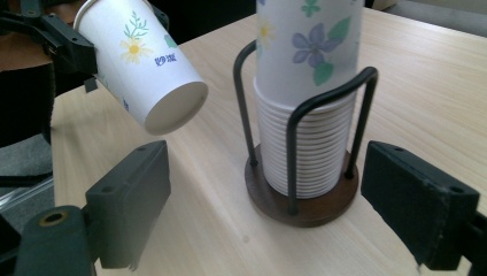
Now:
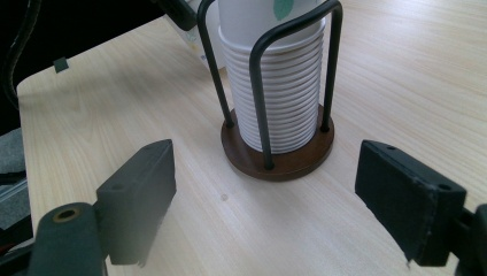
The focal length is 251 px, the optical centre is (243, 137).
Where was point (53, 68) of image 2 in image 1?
[83, 88]
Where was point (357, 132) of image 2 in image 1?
hidden
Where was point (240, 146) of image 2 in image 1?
[264, 187]
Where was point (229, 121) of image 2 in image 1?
[253, 158]
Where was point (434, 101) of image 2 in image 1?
[463, 152]
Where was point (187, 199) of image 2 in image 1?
[209, 237]
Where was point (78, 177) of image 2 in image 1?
hidden
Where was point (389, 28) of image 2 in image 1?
[415, 69]
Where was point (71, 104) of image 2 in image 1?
[99, 126]
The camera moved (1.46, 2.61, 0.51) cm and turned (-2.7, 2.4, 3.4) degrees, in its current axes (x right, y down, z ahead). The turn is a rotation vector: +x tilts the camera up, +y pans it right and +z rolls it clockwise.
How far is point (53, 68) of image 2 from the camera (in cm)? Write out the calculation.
Same point in image 1: (83, 88)
Lens distortion: small
Without the rotation = (83, 88) rotated by (2.7, -2.4, -3.4) degrees = (63, 84)
Parallax in y = 84 − 68 = 16 px
Pixels from centre = 84 − 137 = -53 px
Depth = (focal length × move down − pixels from centre × move ahead) / parallax = (251 × 2.61 − (-53) × 0.51) / 16 = (655.11 − (-27.03)) / 16 = 682.14 / 16 = 42.6 cm
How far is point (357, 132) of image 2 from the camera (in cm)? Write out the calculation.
Same point in image 1: hidden, so can't triangulate
Estimated depth ≈ 23.4 cm
